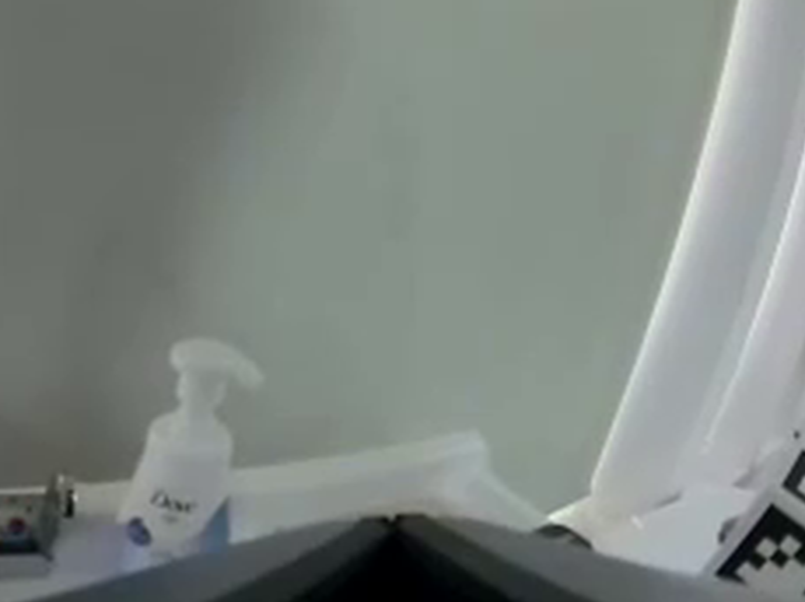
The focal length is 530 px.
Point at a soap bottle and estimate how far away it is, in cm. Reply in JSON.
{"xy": [180, 460], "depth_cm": 24.9}
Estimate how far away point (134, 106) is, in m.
0.391
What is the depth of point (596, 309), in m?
0.945
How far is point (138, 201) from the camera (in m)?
0.413
